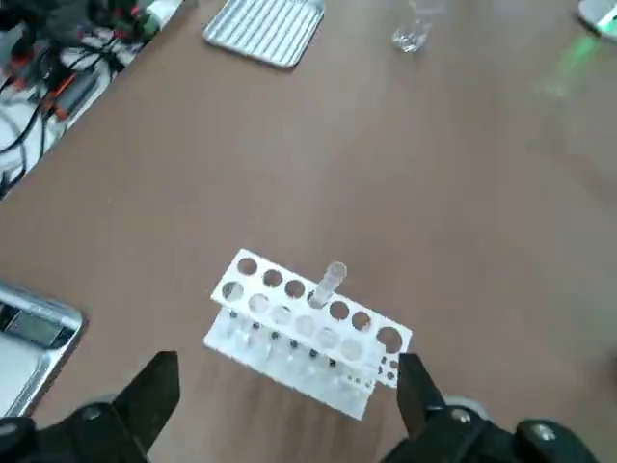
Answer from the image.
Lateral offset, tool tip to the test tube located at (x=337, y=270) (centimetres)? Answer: 3.1 right
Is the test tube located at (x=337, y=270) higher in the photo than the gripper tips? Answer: yes
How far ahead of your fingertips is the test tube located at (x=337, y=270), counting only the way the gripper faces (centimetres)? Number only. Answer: 20.5
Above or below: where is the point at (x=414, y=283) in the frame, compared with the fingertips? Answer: above
